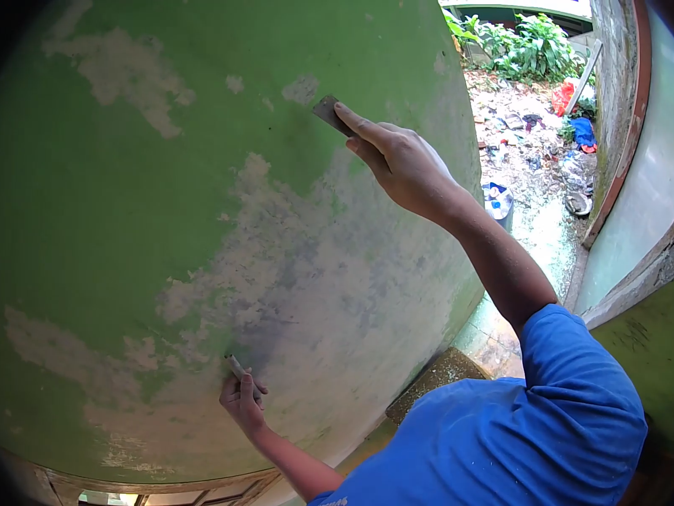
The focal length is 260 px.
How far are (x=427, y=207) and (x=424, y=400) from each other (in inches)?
13.92

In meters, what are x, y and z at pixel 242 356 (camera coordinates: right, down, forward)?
(-0.156, 0.167, 0.381)

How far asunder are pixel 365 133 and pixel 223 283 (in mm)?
247

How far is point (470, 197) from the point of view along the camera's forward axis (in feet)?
0.808

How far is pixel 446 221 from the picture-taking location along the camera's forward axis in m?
0.248

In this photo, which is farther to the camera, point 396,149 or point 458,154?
point 458,154

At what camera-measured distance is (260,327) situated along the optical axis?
386 millimetres

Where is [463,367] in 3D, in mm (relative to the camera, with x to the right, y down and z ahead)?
(682, 612, 1173)

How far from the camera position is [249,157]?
0.261m

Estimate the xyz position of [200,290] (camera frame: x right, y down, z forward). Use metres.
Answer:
(-0.170, 0.044, 0.287)

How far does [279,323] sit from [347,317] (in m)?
0.173

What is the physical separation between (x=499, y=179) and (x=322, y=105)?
7.424ft

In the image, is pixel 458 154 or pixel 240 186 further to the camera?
pixel 458 154

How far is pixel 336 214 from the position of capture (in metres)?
0.387

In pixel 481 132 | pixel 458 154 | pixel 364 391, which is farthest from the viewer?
pixel 481 132

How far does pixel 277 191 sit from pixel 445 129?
37.7 centimetres

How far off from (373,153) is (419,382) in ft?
4.404

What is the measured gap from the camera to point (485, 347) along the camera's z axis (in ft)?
4.643

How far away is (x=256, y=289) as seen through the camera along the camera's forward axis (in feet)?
1.144

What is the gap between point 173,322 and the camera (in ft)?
0.903

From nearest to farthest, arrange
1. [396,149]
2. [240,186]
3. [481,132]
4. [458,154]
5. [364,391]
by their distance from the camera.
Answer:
[396,149]
[240,186]
[458,154]
[364,391]
[481,132]

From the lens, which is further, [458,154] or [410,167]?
[458,154]

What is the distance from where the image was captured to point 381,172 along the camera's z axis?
25.8 cm
